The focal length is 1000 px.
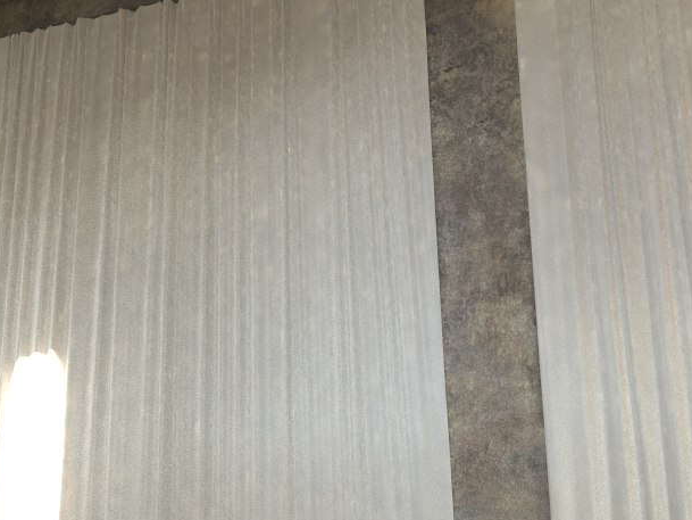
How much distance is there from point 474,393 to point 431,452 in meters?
0.73

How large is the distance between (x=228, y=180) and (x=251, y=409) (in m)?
2.61

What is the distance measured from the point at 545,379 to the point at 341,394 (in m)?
1.98

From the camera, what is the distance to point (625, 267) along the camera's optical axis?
9.42m

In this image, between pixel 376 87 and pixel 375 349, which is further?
pixel 376 87

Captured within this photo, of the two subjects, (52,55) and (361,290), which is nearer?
(361,290)

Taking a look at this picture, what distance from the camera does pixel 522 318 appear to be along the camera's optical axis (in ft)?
31.9

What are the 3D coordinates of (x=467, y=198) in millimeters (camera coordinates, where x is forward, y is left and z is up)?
(10353, -1242, 616)

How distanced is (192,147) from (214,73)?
95 centimetres

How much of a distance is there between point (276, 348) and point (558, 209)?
123 inches

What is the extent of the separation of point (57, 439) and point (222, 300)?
91.9 inches

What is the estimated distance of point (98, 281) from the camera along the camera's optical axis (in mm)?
11038

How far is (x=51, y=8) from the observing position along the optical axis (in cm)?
1295

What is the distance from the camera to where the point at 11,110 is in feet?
40.2

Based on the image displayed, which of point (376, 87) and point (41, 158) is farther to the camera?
point (41, 158)

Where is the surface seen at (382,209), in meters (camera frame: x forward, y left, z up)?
(10.36, -0.37, 0.50)

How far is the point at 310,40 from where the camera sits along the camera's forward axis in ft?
37.5

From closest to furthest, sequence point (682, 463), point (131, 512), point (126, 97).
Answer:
point (682, 463)
point (131, 512)
point (126, 97)

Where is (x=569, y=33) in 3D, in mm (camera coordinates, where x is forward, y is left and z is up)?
(10574, -2294, 2299)

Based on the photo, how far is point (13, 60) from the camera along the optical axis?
1258 cm

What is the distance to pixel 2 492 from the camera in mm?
10457

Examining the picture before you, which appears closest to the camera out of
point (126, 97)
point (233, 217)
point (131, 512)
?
point (131, 512)

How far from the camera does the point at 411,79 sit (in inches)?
428
